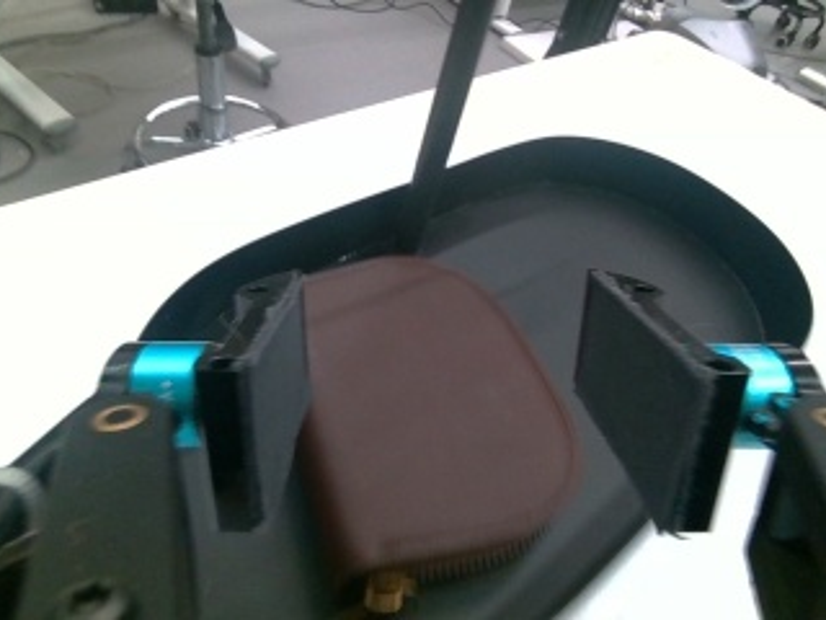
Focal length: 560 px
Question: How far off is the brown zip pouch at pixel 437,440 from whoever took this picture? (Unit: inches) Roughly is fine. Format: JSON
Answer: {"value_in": 6}

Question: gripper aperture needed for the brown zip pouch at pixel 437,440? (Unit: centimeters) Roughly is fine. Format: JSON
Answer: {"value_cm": 8}

